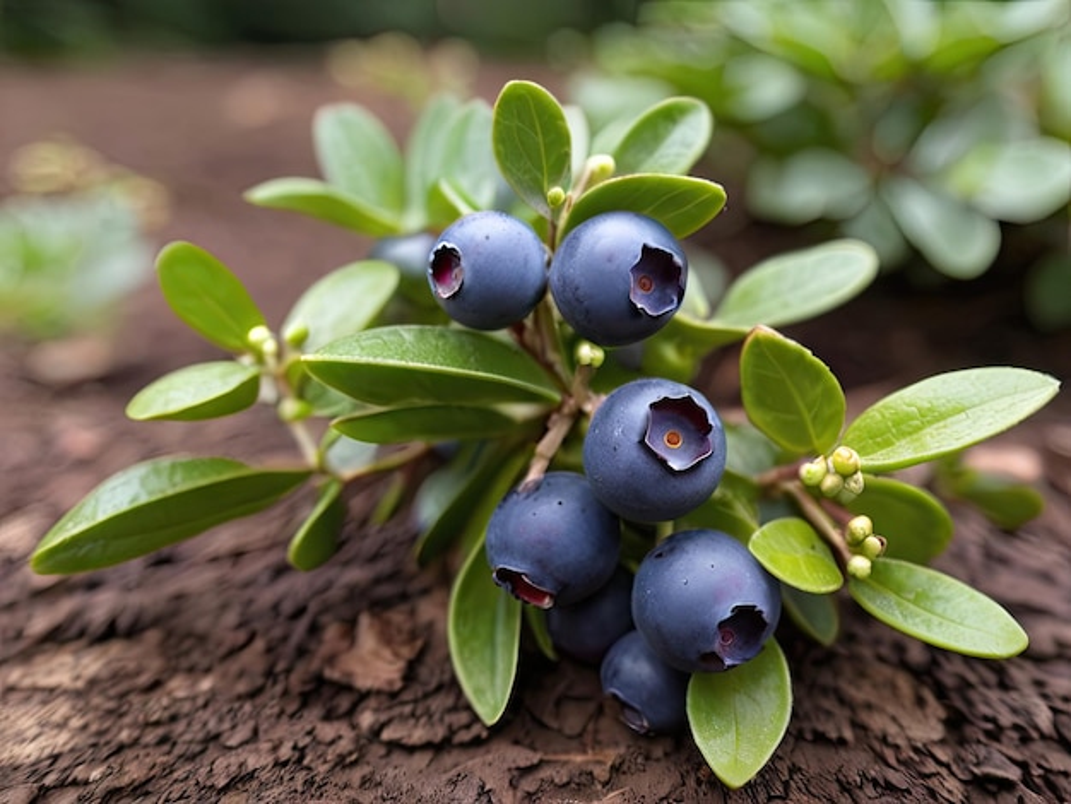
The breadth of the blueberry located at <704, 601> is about 1.4 centimetres.
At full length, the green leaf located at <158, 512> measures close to 2.9 centimetres.
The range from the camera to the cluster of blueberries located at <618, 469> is 12.8 centimetres.
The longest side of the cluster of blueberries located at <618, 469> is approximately 4.9 centimetres.
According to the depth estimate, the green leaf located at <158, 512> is 14.5 centimetres from the camera.
